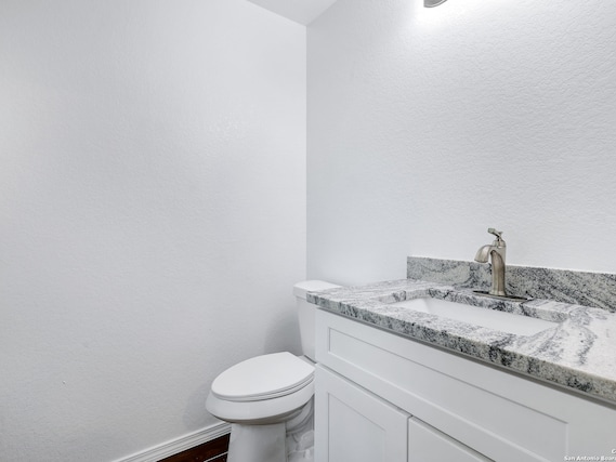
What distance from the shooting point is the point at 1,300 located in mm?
1229

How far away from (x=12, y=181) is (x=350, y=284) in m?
1.54

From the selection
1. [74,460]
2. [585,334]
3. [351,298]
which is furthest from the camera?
[74,460]

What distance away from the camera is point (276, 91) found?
191 cm

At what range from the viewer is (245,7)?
1.79 m

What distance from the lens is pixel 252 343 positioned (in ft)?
5.97

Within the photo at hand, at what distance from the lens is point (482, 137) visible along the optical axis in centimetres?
112

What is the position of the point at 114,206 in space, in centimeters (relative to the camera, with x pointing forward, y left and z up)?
(144, 88, 11)

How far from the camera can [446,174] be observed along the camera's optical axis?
4.02 ft

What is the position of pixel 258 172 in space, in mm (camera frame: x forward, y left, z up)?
(1851, 292, 344)

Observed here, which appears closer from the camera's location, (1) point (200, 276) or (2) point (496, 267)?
(2) point (496, 267)

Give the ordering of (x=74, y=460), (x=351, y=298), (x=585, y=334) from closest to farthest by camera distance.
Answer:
(x=585, y=334) → (x=351, y=298) → (x=74, y=460)

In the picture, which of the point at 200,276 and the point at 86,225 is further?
the point at 200,276

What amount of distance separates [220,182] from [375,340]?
1245 mm

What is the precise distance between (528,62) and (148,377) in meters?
1.99

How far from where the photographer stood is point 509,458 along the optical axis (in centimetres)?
56

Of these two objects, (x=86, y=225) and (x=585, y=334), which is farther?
(x=86, y=225)

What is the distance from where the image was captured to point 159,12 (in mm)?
1544

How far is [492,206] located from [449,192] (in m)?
0.17

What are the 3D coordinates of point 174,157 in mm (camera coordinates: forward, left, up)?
(1590, 670, 371)

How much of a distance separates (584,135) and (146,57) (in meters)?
1.77

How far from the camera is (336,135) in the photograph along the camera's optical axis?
1787 mm

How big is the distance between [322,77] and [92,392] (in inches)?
78.5
